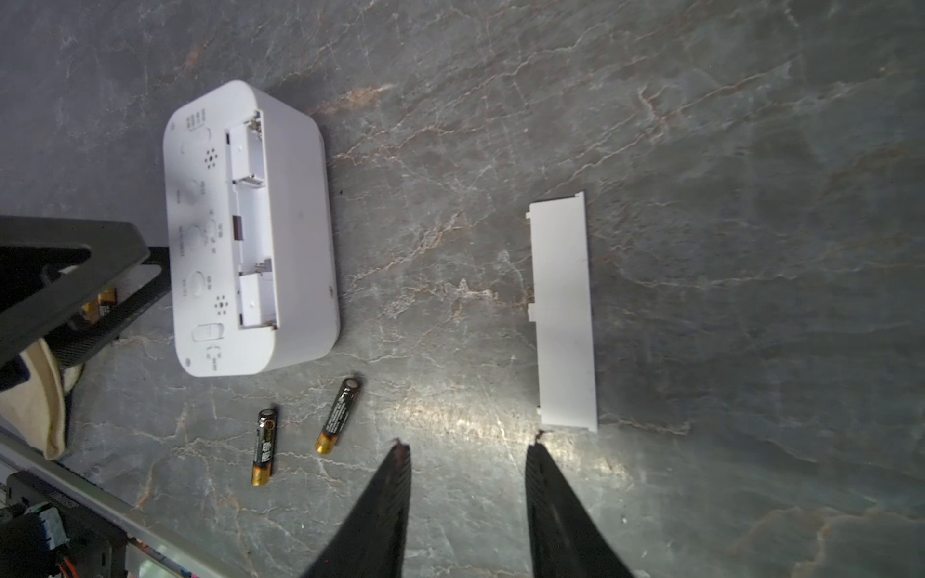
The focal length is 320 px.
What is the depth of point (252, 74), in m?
0.224
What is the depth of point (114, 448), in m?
0.279
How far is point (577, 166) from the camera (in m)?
0.148
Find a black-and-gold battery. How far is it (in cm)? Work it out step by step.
Position in the image: (265, 448)
Endpoints: (260, 485), (269, 409)
Span in pixels = sqrt((269 - 260)**2 + (485 - 409)**2) = 77 px
Actual span ~ 4.6 cm
Depth = focal length * actual span / span in pixels = 320 * 4.6 / 77 = 19.1 cm
